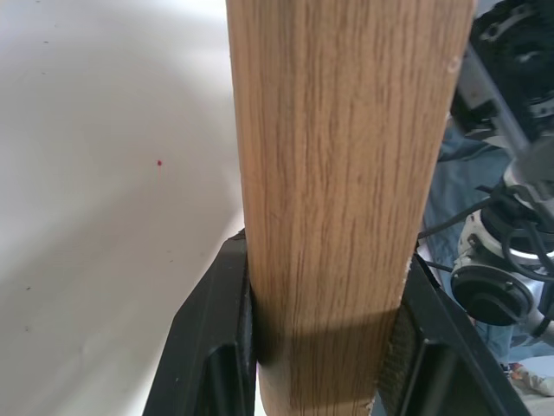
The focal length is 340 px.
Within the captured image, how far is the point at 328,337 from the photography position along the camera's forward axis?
0.065m

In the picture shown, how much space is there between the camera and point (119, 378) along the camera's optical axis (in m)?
0.110

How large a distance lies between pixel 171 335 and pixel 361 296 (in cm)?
3.4

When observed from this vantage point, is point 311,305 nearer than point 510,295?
Yes

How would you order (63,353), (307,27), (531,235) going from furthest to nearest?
1. (531,235)
2. (63,353)
3. (307,27)

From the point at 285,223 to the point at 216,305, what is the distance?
2.1 cm

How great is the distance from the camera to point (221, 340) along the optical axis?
5.6 cm

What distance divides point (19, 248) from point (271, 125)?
0.308 ft

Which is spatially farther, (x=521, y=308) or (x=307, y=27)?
(x=521, y=308)

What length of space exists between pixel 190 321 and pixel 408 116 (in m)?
0.049

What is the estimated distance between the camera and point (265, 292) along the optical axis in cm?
6.2

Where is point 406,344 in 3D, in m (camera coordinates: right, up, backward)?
(0.023, -0.024, -0.060)

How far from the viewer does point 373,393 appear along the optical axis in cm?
7.5

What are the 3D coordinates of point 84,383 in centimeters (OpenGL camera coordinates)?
(-5.8, -5.3, -10.2)

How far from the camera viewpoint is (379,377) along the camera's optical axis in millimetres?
72

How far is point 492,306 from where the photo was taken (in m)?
0.288

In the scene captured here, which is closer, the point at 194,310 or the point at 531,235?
the point at 194,310

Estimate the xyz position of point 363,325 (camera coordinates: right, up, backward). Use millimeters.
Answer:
(16, -22, -64)

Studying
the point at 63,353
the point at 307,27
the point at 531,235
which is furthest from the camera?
the point at 531,235

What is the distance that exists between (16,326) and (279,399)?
76mm

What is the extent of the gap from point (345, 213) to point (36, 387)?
0.328ft

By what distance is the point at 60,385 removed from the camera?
0.098 meters

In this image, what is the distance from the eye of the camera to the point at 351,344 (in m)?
0.066
